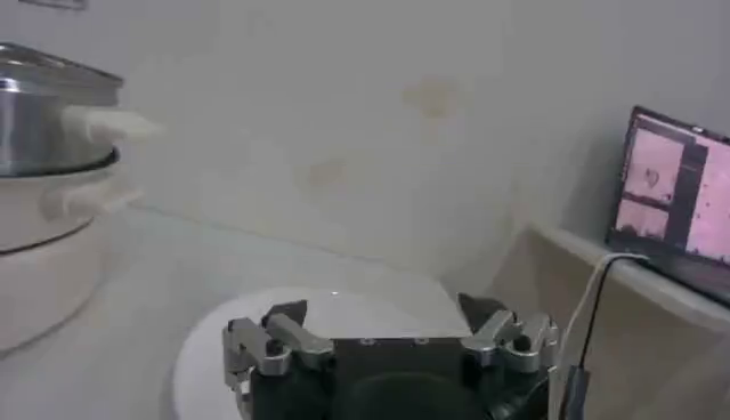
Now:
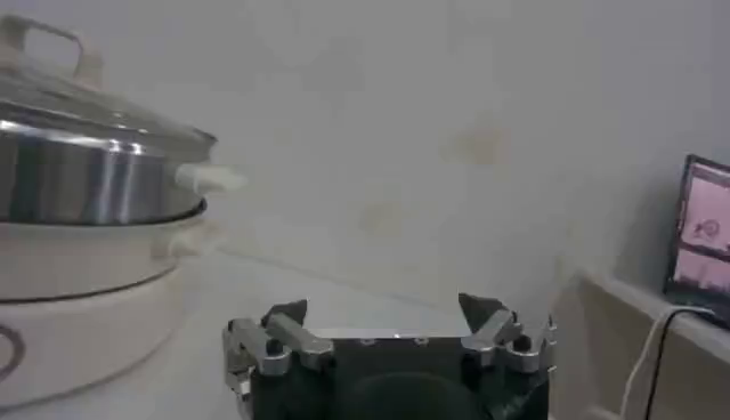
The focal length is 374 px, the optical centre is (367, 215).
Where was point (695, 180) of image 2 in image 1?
[639, 131]
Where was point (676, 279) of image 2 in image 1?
[618, 228]
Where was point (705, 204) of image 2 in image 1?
[648, 155]
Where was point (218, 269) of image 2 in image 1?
[154, 231]
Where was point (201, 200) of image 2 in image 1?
[112, 150]
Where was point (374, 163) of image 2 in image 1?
[322, 115]
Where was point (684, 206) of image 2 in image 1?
[629, 157]
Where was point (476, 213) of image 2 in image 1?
[428, 167]
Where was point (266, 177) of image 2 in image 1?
[204, 130]
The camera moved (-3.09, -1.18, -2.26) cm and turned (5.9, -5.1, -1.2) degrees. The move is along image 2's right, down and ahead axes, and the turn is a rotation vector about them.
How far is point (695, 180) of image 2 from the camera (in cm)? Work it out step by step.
Match in image 1: (639, 131)
Lens distortion: small
With the camera's turn undone = (639, 131) rotated by (-5.9, 5.1, 1.2) degrees = (689, 172)
Disparity in y = 172 - 180 = -8 px, too small to triangulate
Depth by eye ≈ 65.2 cm
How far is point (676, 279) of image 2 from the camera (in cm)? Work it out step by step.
Match in image 1: (618, 228)
Lens distortion: small
With the camera's turn undone = (618, 228) rotated by (-5.9, 5.1, 1.2) degrees = (672, 275)
Disparity in x = 672 - 676 = -4 px, too small to triangulate
Depth by eye ≈ 63.1 cm
